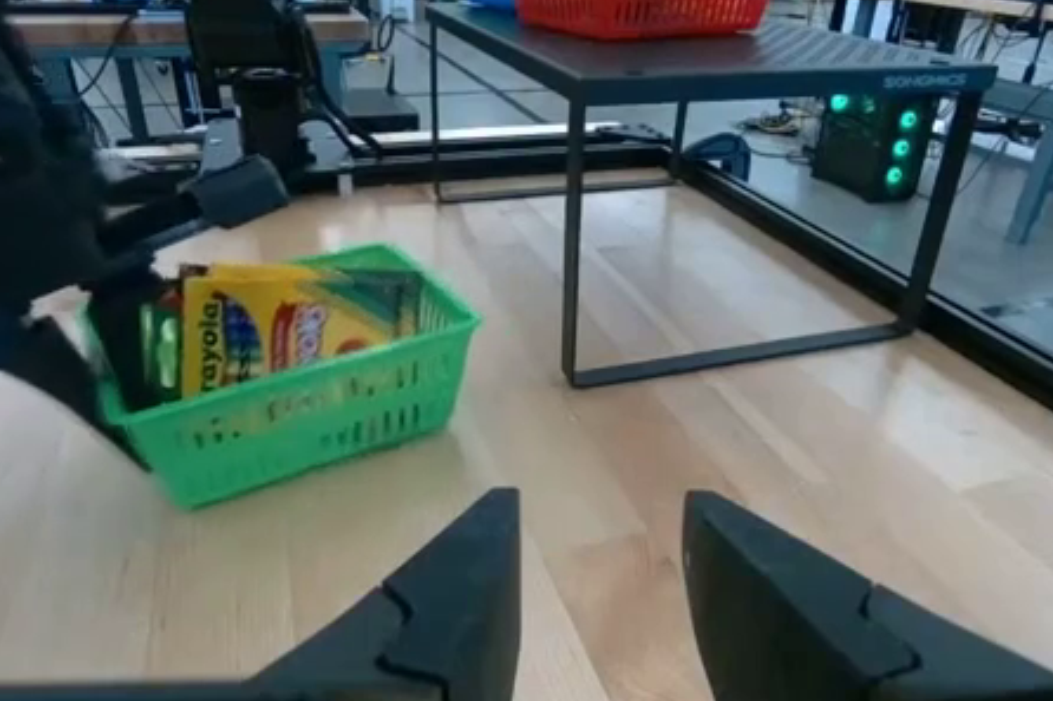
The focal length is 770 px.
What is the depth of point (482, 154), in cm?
71.5
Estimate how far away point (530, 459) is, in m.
0.352
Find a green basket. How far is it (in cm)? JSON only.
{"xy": [263, 430], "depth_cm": 31.1}
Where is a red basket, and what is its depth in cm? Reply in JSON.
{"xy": [603, 5], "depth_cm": 41.5}
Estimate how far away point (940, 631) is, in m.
0.067
